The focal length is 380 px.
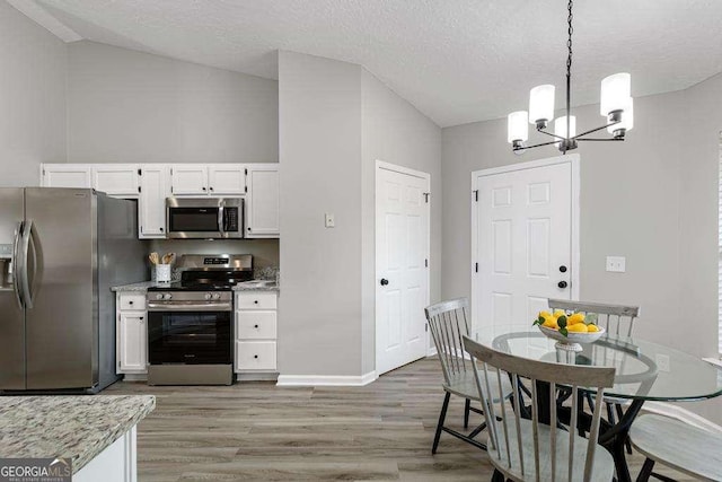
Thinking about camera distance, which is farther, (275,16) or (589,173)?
(589,173)

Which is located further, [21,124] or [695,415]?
[21,124]

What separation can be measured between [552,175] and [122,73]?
467cm

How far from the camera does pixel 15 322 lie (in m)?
3.08

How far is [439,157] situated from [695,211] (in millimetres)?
2417

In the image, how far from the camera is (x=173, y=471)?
2.17 meters

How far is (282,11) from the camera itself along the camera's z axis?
2.82m

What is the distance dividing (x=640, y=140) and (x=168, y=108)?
183 inches

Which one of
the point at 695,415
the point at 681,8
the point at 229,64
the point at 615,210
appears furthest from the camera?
the point at 229,64

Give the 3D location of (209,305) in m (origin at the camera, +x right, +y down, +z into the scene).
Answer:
(-1.39, 0.59, 3.45)

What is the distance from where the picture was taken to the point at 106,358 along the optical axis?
11.1 feet

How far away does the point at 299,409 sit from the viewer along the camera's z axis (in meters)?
2.96

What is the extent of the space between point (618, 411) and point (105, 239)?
4.11 meters

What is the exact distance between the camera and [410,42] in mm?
2971

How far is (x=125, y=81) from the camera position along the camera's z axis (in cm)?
415

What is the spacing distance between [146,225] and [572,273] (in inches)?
166

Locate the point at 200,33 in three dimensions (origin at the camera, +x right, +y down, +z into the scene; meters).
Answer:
(-1.44, -1.86, 3.38)

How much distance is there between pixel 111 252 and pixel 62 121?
5.98 feet

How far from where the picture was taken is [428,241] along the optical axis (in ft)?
14.2

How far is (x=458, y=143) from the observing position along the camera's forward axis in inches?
174

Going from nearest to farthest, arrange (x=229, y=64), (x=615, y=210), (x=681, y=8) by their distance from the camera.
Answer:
(x=681, y=8) < (x=615, y=210) < (x=229, y=64)

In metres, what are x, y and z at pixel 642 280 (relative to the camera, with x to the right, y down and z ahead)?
(2.45, 0.34, 3.28)

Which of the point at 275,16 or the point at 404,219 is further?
the point at 404,219
